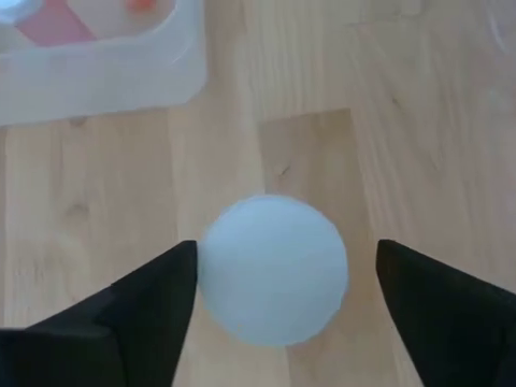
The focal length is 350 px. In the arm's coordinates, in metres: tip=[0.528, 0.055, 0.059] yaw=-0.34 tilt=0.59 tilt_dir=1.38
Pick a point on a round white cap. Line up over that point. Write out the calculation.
Round white cap: at (272, 262)
Where the gripper would land: (289, 257)
Error right in the picture ~ -0.006 m
Error up in the picture ~ -0.002 m
Picture right, in the arm's axes = (cos(yaw), sin(yaw)) = (cos(-0.34), sin(-0.34)) = (0.943, -0.333)
Picture up, in the arm's axes = (-sin(yaw), cos(yaw)) = (0.333, 0.943)
Move = error right * picture right + error up * picture up = -0.006 * (0.943, -0.333) + (-0.002) * (0.333, 0.943) = (-0.006, 0.000) m
New position = tip + move = (0.528, 0.055) + (-0.006, 0.000) = (0.522, 0.055) m
Length of the move = sqrt((-0.006)**2 + 0.000**2) = 0.006 m
Lined up before moving (within 0.02 m)? 0.006 < 0.02, so yes
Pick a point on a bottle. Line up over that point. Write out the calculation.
Bottle: at (45, 20)
Where the gripper would land: (289, 257)
Error right in the picture ~ -0.098 m
Error up in the picture ~ 0.096 m
Picture right, in the arm's axes = (cos(yaw), sin(yaw)) = (cos(-0.34), sin(-0.34)) = (0.943, -0.333)
Picture up, in the arm's axes = (-sin(yaw), cos(yaw)) = (0.333, 0.943)
Move = error right * picture right + error up * picture up = -0.098 * (0.943, -0.333) + 0.096 * (0.333, 0.943) = (-0.060, 0.123) m
New position = tip + move = (0.528, 0.055) + (-0.060, 0.123) = (0.468, 0.178) m
Length of the move = sqrt((-0.060)**2 + 0.123**2) = 0.137 m
Lined up before moving (within 0.02 m)? 0.137 >= 0.02, so no
